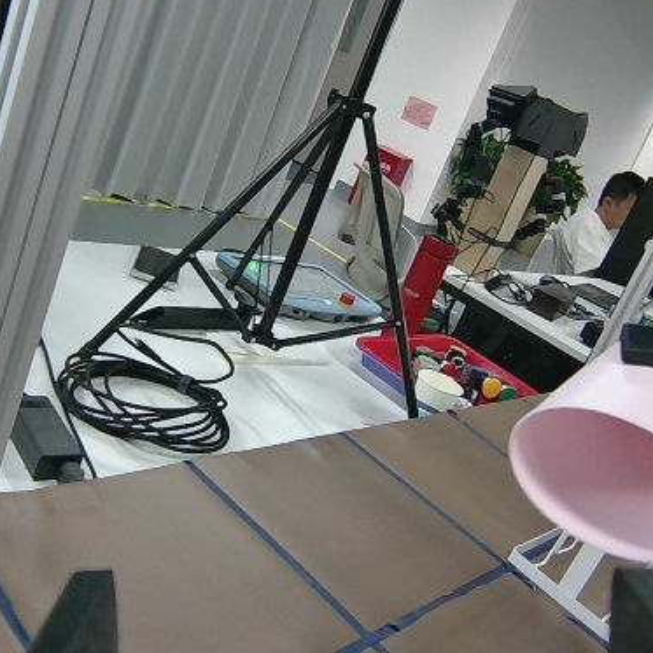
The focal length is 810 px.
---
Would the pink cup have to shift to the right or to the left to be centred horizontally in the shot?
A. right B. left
B.

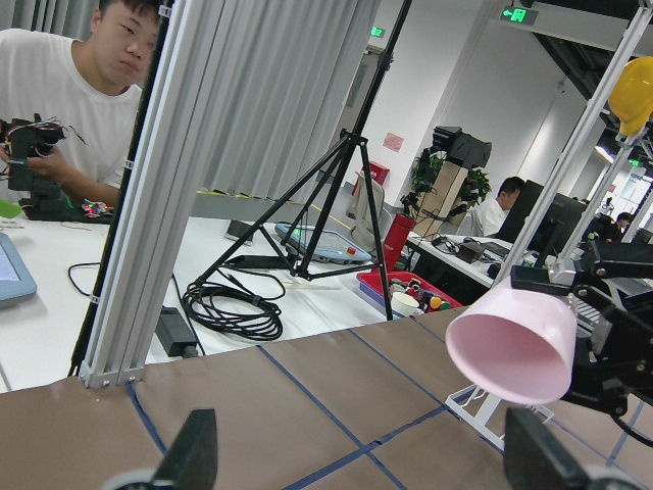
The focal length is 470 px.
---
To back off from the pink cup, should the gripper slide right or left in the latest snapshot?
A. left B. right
A.

